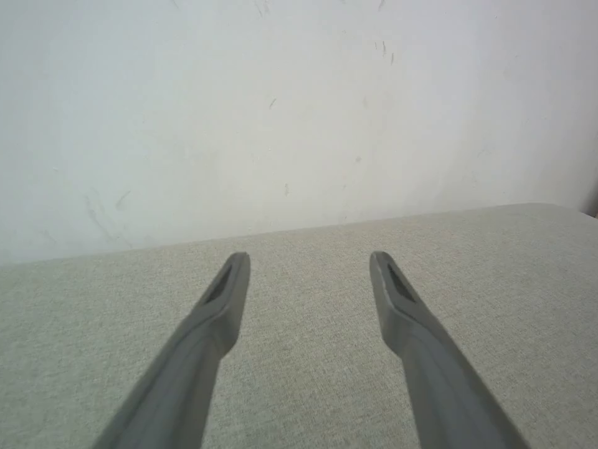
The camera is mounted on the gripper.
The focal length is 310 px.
What is the depth value of the white wall @ <296, 112>?
[A] 22.9 cm
[B] 47.7 cm
[C] 99.5 cm
Answer: [B] 47.7 cm
Please report the distance between the lens and the surface at <433, 398>.
[A] 10.0 cm
[B] 3.5 cm
[C] 5.9 cm
Answer: [C] 5.9 cm
The surface at <0, 170> closer than 22 cm to the lens?
[A] No
[B] Yes
Answer: [A] No
From the camera, how far is the surface at <445, 207>?
[A] 192.9 cm
[B] 135.6 cm
[C] 67.0 cm
[D] 95.3 cm
Answer: [C] 67.0 cm
